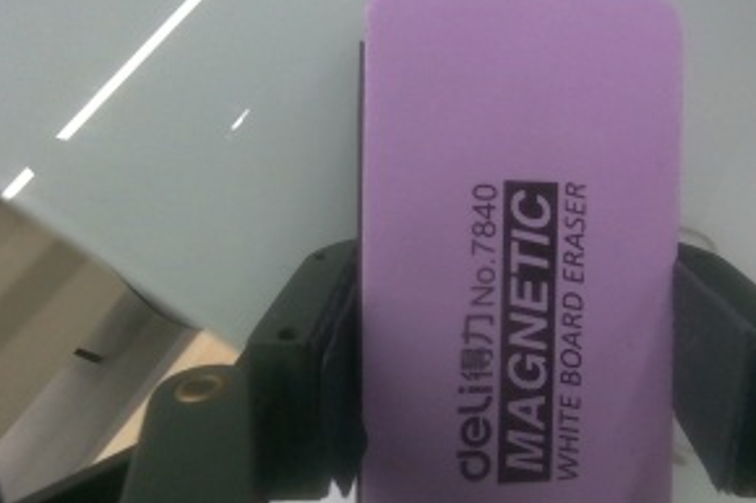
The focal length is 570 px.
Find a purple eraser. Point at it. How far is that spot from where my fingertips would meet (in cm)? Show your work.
Where the fingertips would meet: at (502, 285), depth ≈ 11.4 cm
Purple eraser: at (520, 149), depth ≈ 8.5 cm
Ahead = object depth - fingertip depth = 8.5 - 11.4 = -2.9 cm
Right of the fingertips ≈ 0.0 cm
Down from the fingertips ≈ -2.2 cm
Distance = √(ahead² + right² + down²) = √((-2.9)² + 0.0² + (-2.2)²) = 3.6 cm
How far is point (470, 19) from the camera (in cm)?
8.2
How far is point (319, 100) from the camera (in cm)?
11.4
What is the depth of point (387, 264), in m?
0.083
